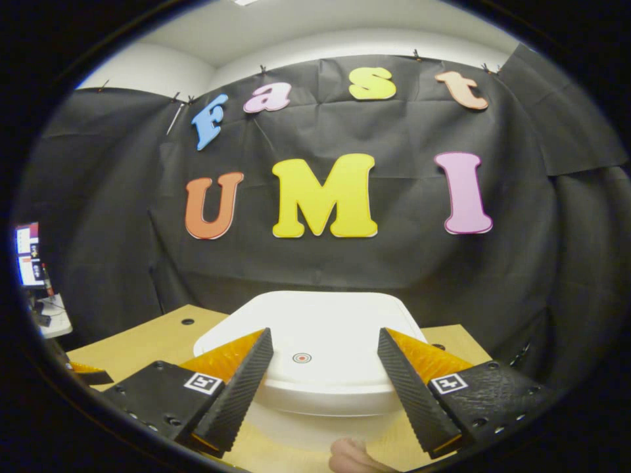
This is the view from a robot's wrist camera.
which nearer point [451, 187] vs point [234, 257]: Point [451, 187]
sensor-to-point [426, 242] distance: 57 cm
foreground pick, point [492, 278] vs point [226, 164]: Point [492, 278]
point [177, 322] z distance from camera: 61 cm
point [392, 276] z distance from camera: 61 cm
